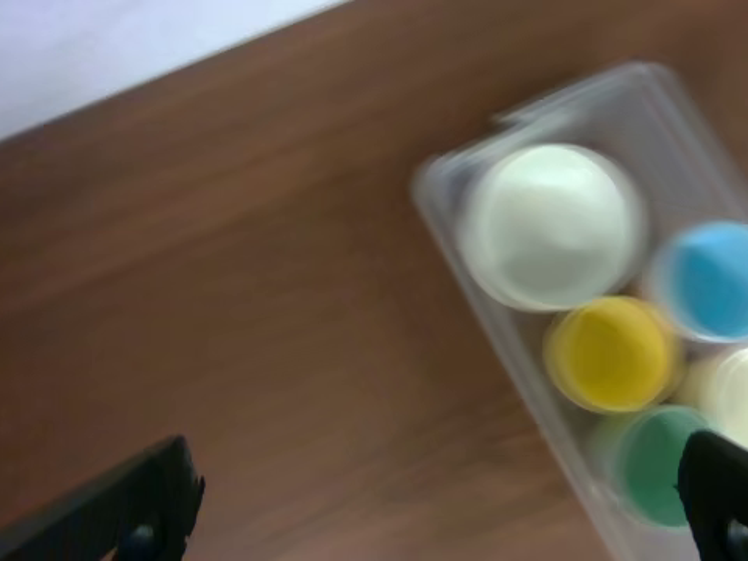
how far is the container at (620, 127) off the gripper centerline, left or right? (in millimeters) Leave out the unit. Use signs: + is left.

-153

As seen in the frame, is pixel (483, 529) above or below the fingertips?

below

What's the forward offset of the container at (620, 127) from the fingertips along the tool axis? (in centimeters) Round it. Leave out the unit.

39

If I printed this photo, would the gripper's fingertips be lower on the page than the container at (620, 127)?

yes

